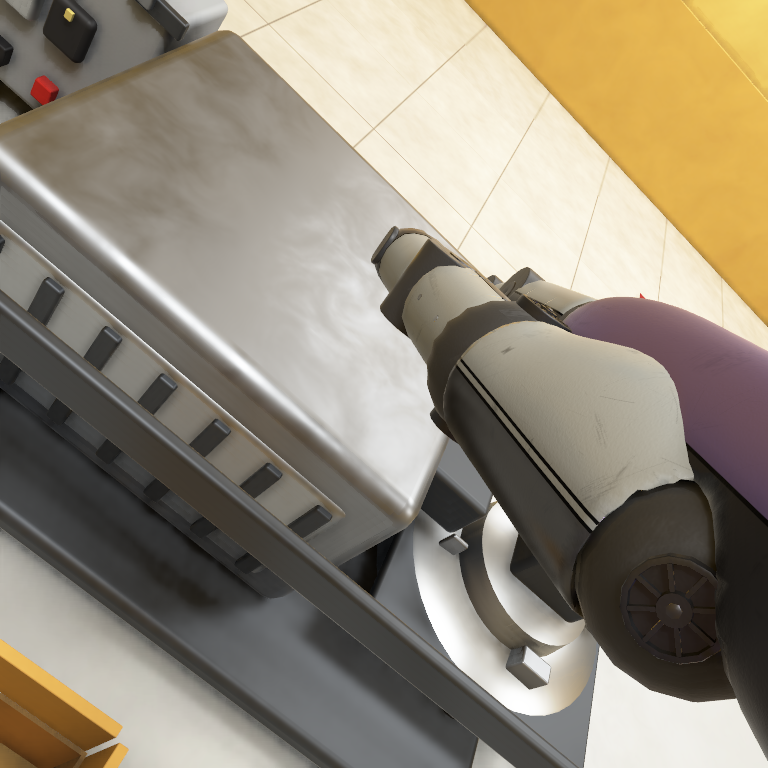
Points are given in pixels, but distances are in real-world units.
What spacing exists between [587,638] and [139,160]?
715 millimetres

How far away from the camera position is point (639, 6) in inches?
171.00

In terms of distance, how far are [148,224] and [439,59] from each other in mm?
3807

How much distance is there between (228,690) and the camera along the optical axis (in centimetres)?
64.1

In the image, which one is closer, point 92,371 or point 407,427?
point 92,371

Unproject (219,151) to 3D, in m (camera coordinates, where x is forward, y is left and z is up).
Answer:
(0.618, 0.142, 0.200)

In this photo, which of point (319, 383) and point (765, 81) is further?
point (765, 81)

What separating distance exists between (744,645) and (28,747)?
0.566 metres

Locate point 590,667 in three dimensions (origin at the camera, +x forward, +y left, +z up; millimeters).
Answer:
(845, -243, -333)

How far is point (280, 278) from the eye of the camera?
0.587m

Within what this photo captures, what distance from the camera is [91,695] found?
59.2cm

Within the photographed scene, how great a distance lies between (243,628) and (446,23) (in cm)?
432.2

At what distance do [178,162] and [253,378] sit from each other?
0.646 ft

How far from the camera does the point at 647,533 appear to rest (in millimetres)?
120

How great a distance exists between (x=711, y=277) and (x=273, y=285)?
506.3cm

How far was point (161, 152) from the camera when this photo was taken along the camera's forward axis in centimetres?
57.3

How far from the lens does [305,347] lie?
0.566 metres

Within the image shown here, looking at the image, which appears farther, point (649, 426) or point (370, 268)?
point (370, 268)

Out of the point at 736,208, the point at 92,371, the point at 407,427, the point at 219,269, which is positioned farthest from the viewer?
the point at 736,208

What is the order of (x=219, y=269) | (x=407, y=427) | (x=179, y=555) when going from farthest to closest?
(x=179, y=555) → (x=407, y=427) → (x=219, y=269)

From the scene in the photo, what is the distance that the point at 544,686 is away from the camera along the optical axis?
78.0 centimetres

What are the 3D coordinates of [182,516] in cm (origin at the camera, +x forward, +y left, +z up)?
(64.1, 18.0, -11.8)

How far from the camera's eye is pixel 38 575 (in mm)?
612
